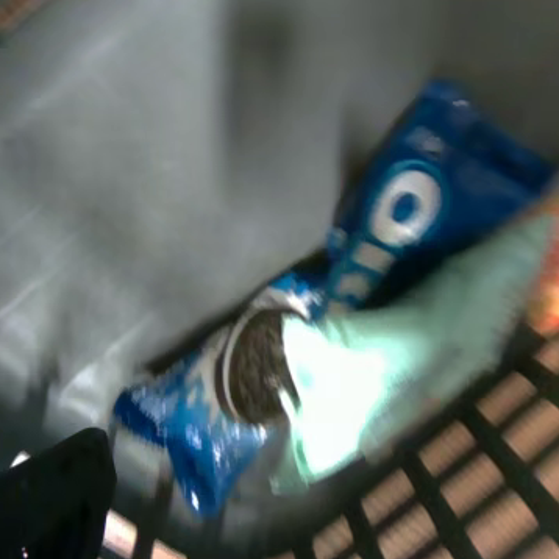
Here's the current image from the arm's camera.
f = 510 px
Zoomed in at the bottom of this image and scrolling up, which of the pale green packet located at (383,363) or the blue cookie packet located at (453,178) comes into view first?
the pale green packet
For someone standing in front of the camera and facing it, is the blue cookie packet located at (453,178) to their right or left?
left
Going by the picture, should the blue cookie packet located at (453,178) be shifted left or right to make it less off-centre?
left
